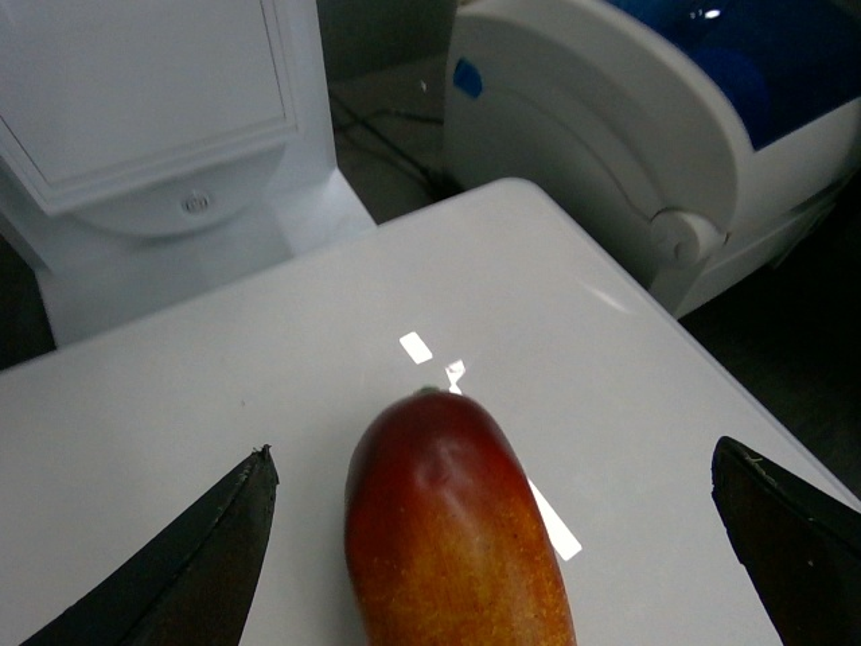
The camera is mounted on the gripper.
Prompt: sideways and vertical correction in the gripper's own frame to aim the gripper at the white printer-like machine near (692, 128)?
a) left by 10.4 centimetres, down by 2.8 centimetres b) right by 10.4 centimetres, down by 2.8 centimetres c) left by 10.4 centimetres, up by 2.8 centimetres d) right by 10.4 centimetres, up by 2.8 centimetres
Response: d

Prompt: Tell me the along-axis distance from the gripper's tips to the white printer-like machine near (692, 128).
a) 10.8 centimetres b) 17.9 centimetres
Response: b

